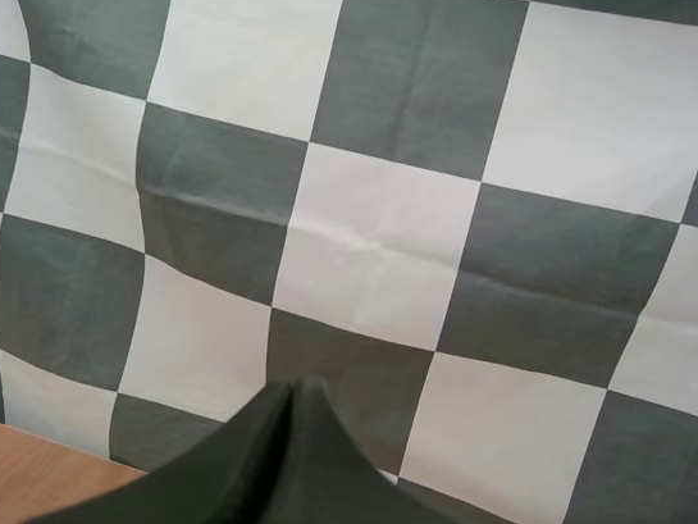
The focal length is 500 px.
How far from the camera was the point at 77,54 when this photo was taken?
18.29 inches

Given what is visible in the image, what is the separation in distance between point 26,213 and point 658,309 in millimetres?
607

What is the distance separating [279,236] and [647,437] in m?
0.371

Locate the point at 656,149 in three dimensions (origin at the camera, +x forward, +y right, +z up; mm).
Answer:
(388, 243, 89)

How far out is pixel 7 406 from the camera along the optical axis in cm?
56.4

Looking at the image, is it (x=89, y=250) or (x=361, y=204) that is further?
(x=89, y=250)

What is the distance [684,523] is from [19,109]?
740mm

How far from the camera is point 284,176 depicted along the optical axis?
447 millimetres

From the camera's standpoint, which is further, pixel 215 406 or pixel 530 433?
pixel 215 406

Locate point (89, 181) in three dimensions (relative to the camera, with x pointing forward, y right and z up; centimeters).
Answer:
(49.3, -25.8, 8.0)

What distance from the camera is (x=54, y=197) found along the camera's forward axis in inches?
19.89

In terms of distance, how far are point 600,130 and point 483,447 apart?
0.984ft

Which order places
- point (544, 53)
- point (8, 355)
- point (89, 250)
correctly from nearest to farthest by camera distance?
point (544, 53) → point (89, 250) → point (8, 355)

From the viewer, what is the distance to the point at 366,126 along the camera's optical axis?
0.432 meters

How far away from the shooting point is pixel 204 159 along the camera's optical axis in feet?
1.500

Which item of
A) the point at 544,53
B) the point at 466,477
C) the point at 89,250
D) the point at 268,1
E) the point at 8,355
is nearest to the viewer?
the point at 544,53

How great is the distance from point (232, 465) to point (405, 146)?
1.264 ft

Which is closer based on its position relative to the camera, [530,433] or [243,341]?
[530,433]

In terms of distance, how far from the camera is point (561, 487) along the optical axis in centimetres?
45.5

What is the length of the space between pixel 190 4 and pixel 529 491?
21.54 inches

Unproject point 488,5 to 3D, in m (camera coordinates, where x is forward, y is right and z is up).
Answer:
(0.411, 0.116, 0.214)

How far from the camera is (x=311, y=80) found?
0.437 metres

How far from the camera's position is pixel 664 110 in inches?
15.22
